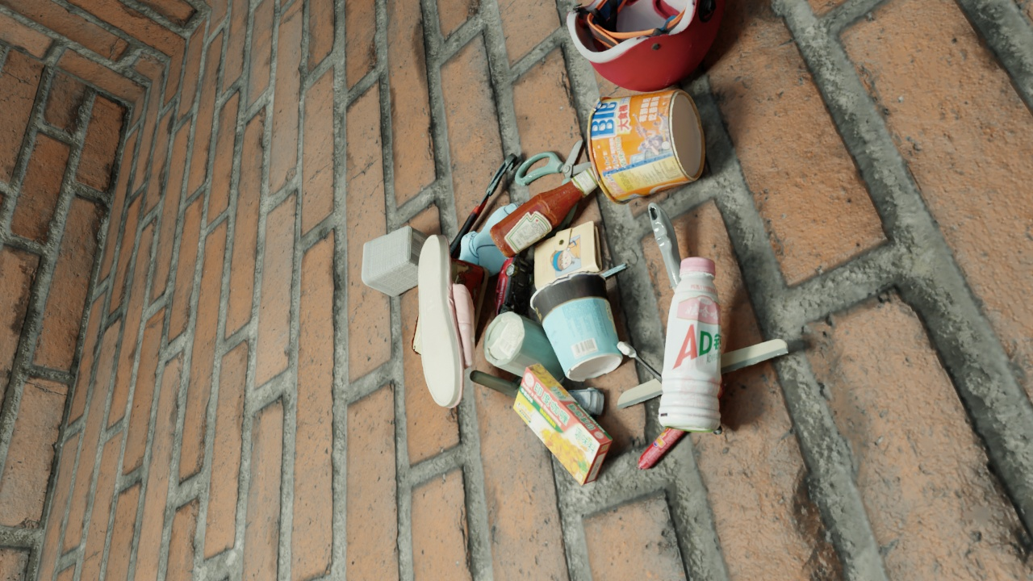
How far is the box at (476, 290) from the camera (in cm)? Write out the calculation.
Opposite edges: (469, 262), (417, 353)
Actual size across the line of sight ≈ 17.0 cm
Apparent size = sqrt((469 - 417)^2 + (353 - 262)^2) = 105 px
Focal length ≈ 740 px
Depth = focal length * actual size / apparent size = 740 * 17.0 / 105 = 119.8 cm
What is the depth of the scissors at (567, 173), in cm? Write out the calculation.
Opposite edges: (582, 139), (558, 229)
Actual size across the line of sight ≈ 14.9 cm
Apparent size = sqrt((582 - 558)^2 + (229 - 139)^2) = 93 px
Depth = focal length * actual size / apparent size = 740 * 14.9 / 93 = 118.6 cm
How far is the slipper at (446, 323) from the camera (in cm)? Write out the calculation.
Opposite edges: (446, 240), (436, 404)
Actual size across the line of sight ≈ 24.2 cm
Apparent size = sqrt((446 - 436)^2 + (404 - 240)^2) = 164 px
Depth = focal length * actual size / apparent size = 740 * 24.2 / 164 = 109.2 cm
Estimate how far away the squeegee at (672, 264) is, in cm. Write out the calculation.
Opposite edges: (650, 202), (650, 399)
Actual size across the line of sight ≈ 24.9 cm
Apparent size = 399 - 202 = 197 px
Depth = focal length * actual size / apparent size = 740 * 24.9 / 197 = 93.5 cm
